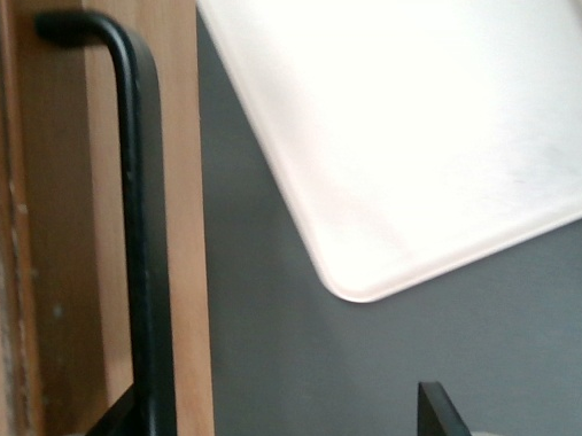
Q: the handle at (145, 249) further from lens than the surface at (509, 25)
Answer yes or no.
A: No.
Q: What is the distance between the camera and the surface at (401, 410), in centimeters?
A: 38.5
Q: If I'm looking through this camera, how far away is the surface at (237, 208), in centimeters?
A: 41.8
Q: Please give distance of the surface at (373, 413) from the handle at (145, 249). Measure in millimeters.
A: 335
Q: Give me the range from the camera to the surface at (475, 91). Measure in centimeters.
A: 35.4
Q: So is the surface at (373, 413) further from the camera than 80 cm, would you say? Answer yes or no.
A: No.
